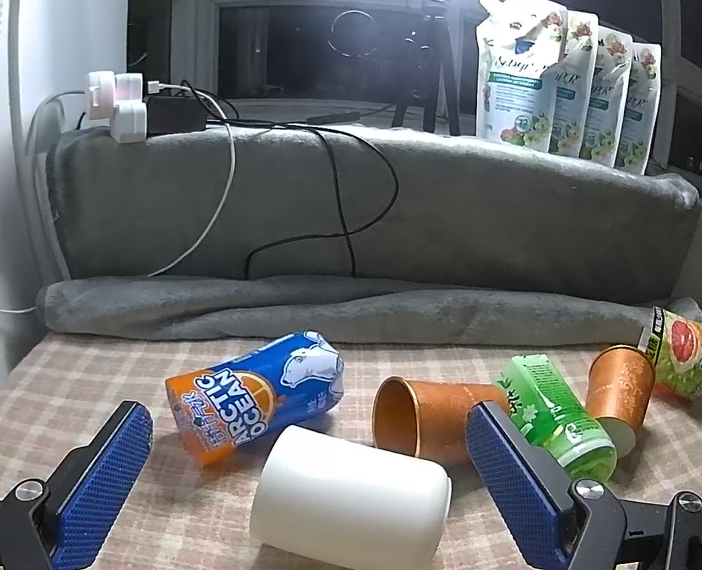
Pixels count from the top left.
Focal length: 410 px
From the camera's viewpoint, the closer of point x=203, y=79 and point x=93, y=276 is point x=93, y=276.
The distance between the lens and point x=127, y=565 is 16.9 cm.
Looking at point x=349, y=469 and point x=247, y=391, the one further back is point x=247, y=391.
